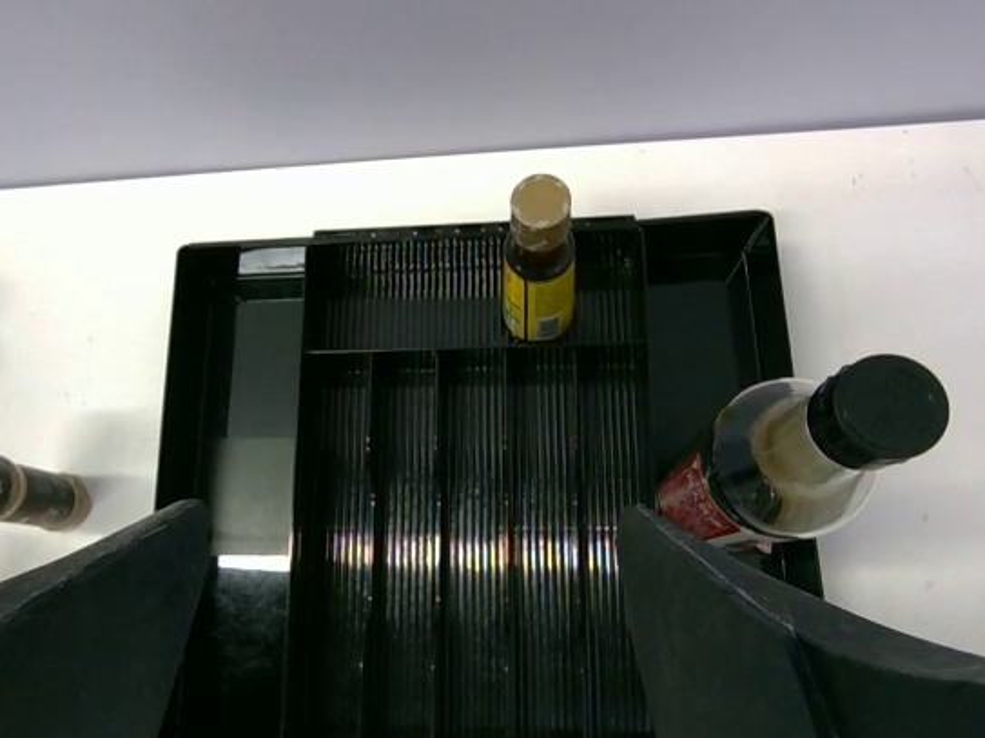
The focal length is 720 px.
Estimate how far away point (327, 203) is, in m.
0.522
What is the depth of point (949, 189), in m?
0.467
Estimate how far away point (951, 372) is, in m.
0.442
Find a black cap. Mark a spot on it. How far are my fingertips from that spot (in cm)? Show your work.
Where the fingertips would meet: at (409, 520), depth ~ 14.9 cm
Black cap: at (878, 412), depth ~ 20.1 cm
Forward = object depth - fingertip depth = 20.1 - 14.9 = 5.2 cm
Right of the fingertips ~ 13.1 cm
Down from the fingertips ~ -2.4 cm
Total distance = sqrt(forward**2 + right**2 + down**2) = sqrt(5.2**2 + 13.1**2 + (-2.4)**2) = 14.3 cm
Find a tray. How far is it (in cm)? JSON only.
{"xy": [414, 475], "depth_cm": 46.3}
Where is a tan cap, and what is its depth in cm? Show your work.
Position in the image: (539, 200)
Edge pixels: (540, 174), (540, 249)
Apparent span = 249 - 174 = 75 px
Physical span ~ 3.4 cm
Depth = focal length * physical span / apparent span = 720 * 3.4 / 75 = 32.6 cm
